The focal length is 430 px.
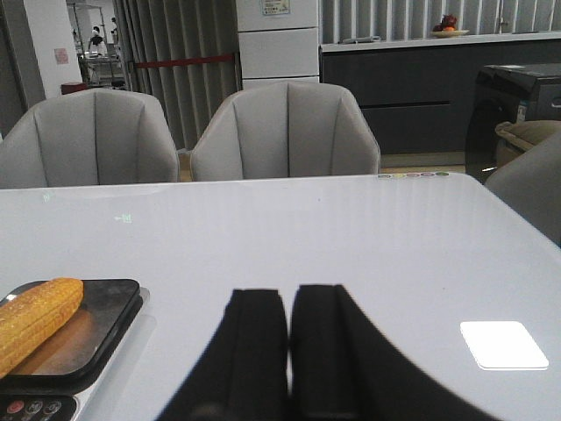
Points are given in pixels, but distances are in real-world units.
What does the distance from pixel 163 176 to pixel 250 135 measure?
25.9 cm

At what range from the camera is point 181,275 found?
547 millimetres

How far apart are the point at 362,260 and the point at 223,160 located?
67.6 centimetres

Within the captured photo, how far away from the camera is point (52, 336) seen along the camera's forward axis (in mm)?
384

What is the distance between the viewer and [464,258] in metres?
0.560

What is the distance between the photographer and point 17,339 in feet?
1.123

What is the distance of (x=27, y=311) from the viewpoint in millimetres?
360

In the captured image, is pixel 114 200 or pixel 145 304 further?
pixel 114 200

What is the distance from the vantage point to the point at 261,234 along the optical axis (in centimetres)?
65.3

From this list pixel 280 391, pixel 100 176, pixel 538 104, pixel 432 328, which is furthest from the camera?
pixel 538 104

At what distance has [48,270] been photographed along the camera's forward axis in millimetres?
581

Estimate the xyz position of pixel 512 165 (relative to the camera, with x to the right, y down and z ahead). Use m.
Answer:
(0.419, -0.062, 0.778)

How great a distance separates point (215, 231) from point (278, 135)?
0.590 meters

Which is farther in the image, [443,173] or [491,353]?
[443,173]

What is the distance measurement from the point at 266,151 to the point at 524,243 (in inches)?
29.11

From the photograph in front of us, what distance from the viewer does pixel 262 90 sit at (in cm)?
121.6

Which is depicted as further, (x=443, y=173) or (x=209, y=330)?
(x=443, y=173)

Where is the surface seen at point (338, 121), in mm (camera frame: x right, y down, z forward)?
(160, -207, 1137)

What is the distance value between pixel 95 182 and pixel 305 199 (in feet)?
2.429

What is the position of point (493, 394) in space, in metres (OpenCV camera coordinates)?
(0.174, 0.156, 0.350)

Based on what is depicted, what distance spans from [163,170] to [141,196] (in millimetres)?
285

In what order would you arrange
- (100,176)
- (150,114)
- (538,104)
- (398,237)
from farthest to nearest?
(538,104) > (100,176) > (150,114) > (398,237)

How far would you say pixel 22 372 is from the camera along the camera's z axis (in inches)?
13.59
